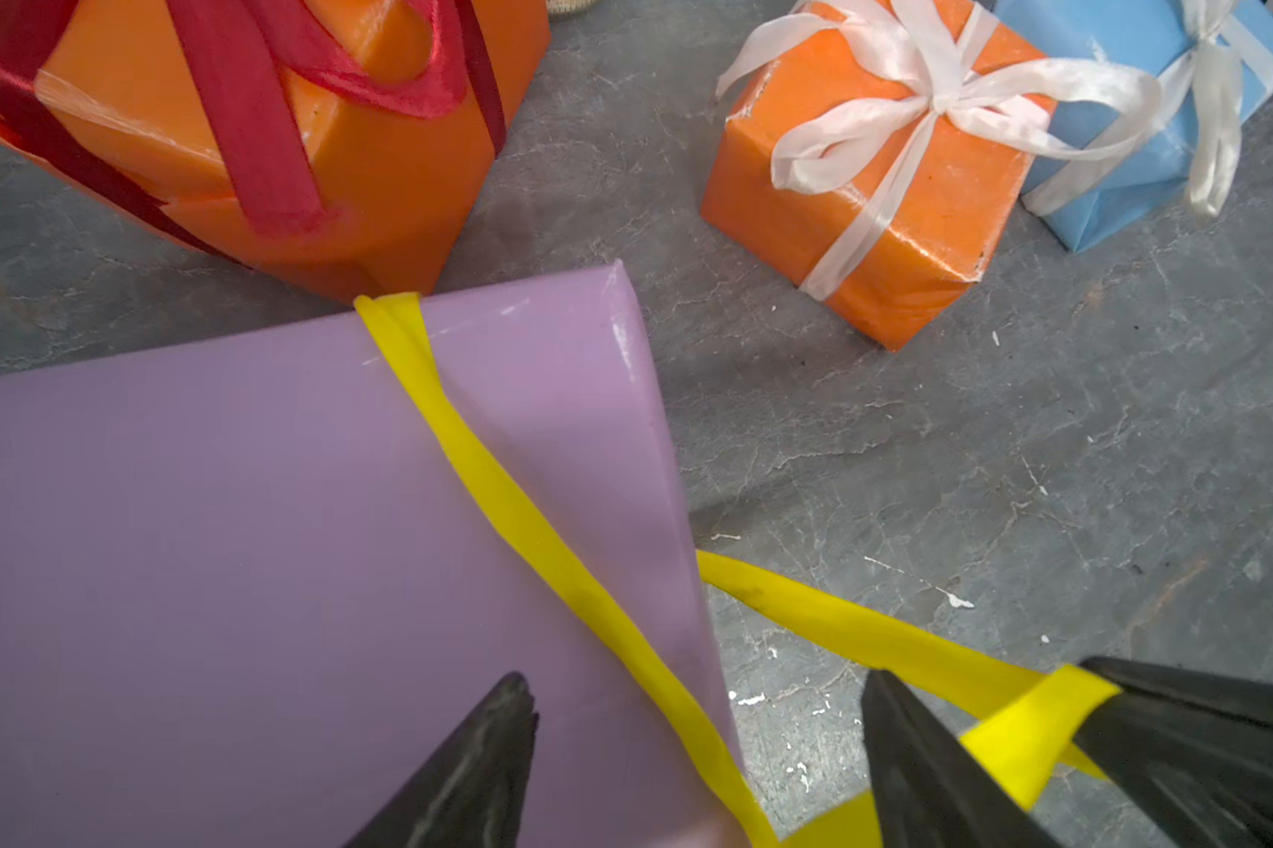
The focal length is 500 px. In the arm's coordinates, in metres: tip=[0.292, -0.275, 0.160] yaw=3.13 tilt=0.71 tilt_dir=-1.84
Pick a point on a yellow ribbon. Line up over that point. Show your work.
Yellow ribbon: pixel (1032, 708)
Spot straight below the gripper: (680, 666)
Gap right in the image ≈ 0.063 m
Gap up in the image ≈ -0.003 m
Image right, in the arm's axes = (cos(yaw), sin(yaw)) = (cos(3.13), sin(3.13)) = (-1.000, 0.012)
Image up, in the arm's axes = (-sin(yaw), cos(yaw)) = (-0.012, -1.000)
Move = gap right * image right + gap up * image up = 0.063 * (-1.000, 0.012) + (-0.003) * (-0.012, -1.000) = (-0.063, 0.004) m
New position = tip + move = (0.292, -0.275) + (-0.063, 0.004) = (0.229, -0.271) m
Length of the move = sqrt((-0.063)^2 + 0.004^2) = 0.063 m
Already lined up (within 0.02 m)? 0.063 >= 0.02, so no
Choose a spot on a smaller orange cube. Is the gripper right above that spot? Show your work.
Smaller orange cube: pixel (929, 259)
Spot straight below the gripper: (680, 666)
Gap right in the image ≈ 0.121 m
Gap up in the image ≈ 0.134 m
Image right, in the arm's axes = (cos(yaw), sin(yaw)) = (cos(3.13), sin(3.13)) = (-1.000, 0.012)
Image up, in the arm's axes = (-sin(yaw), cos(yaw)) = (-0.012, -1.000)
Move = gap right * image right + gap up * image up = 0.121 * (-1.000, 0.012) + 0.134 * (-0.012, -1.000) = (-0.123, -0.133) m
New position = tip + move = (0.292, -0.275) + (-0.123, -0.133) = (0.169, -0.408) m
Length of the move = sqrt((-0.123)^2 + (-0.133)^2) = 0.181 m
Lined up (within 0.02 m)? 0.181 >= 0.02, so no
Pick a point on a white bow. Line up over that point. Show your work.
White bow: pixel (904, 49)
Spot straight below the gripper: (680, 666)
Gap right in the image ≈ 0.111 m
Gap up in the image ≈ 0.225 m
Image right, in the arm's axes = (cos(yaw), sin(yaw)) = (cos(3.13), sin(3.13)) = (-1.000, 0.012)
Image up, in the arm's axes = (-sin(yaw), cos(yaw)) = (-0.012, -1.000)
Move = gap right * image right + gap up * image up = 0.111 * (-1.000, 0.012) + 0.225 * (-0.012, -1.000) = (-0.114, -0.224) m
New position = tip + move = (0.292, -0.275) + (-0.114, -0.224) = (0.178, -0.499) m
Length of the move = sqrt((-0.114)^2 + (-0.224)^2) = 0.251 m
Already lined up (within 0.02 m)? 0.251 >= 0.02, so no
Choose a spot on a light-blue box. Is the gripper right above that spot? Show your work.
Light-blue box: pixel (1091, 9)
Spot straight below the gripper: (680, 666)
Gap right in the image ≈ 0.229 m
Gap up in the image ≈ 0.276 m
Image right, in the arm's axes = (cos(yaw), sin(yaw)) = (cos(3.13), sin(3.13)) = (-1.000, 0.012)
Image up, in the arm's axes = (-sin(yaw), cos(yaw)) = (-0.012, -1.000)
Move = gap right * image right + gap up * image up = 0.229 * (-1.000, 0.012) + 0.276 * (-0.012, -1.000) = (-0.232, -0.273) m
New position = tip + move = (0.292, -0.275) + (-0.232, -0.273) = (0.060, -0.548) m
Length of the move = sqrt((-0.232)^2 + (-0.273)^2) = 0.358 m
Lined up (within 0.02 m)? 0.358 >= 0.02, so no
